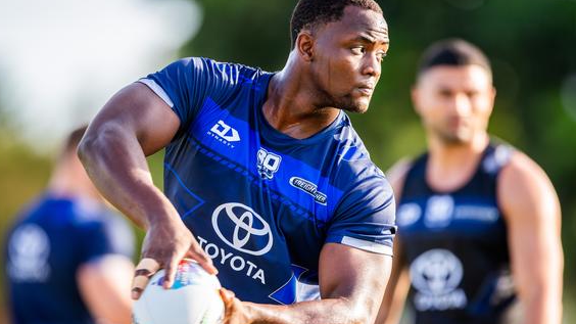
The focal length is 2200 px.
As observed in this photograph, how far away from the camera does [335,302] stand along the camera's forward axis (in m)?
8.31

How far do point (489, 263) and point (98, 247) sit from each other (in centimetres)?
330

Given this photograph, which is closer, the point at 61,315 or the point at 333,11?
the point at 333,11

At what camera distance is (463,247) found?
555 inches

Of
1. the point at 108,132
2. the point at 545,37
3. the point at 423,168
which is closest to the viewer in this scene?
the point at 108,132

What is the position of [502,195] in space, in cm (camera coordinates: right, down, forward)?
(135, 21, 1376)

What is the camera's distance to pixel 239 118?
9094 millimetres

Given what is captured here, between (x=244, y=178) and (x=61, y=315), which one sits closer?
(x=244, y=178)

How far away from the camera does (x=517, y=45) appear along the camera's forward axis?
44.4 m

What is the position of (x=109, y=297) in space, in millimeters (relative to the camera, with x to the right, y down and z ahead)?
(-1268, 967, 15634)

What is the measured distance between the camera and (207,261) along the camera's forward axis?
7.52m

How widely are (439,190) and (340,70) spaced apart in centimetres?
588

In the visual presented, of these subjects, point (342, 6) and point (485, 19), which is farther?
point (485, 19)

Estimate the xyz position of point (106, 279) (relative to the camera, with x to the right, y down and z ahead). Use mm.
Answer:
(-1289, 835, 15619)

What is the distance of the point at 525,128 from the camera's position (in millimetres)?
44652

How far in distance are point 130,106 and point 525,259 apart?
521 cm

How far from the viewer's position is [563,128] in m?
43.5

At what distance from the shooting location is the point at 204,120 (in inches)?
355

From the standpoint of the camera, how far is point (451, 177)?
1466 cm

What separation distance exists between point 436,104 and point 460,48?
0.54 metres

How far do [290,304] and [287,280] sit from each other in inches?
13.9

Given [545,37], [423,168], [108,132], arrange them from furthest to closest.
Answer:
[545,37] > [423,168] > [108,132]

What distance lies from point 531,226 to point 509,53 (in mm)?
31709
